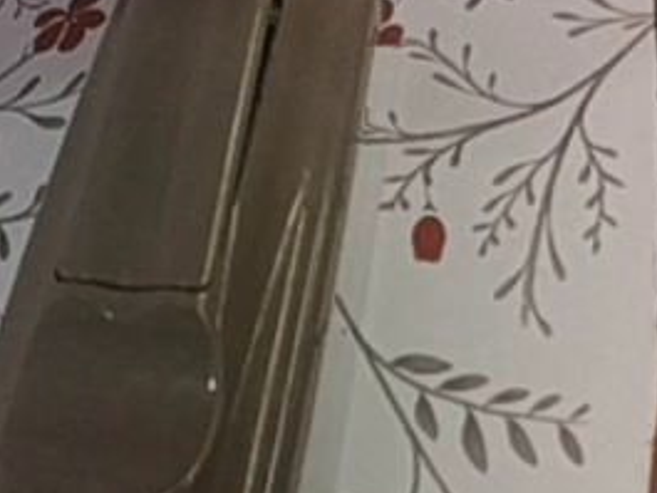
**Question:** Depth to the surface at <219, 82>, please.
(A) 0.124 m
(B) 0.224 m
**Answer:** A

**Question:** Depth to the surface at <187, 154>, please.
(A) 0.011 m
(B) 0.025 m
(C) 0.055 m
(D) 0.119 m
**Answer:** D

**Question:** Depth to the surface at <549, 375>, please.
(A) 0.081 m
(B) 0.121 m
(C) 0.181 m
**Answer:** B

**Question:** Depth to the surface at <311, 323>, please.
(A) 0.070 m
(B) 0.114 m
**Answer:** B

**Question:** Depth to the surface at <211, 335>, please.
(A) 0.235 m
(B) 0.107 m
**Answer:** B

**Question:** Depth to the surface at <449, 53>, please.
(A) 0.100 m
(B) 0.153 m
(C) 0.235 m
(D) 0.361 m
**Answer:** B

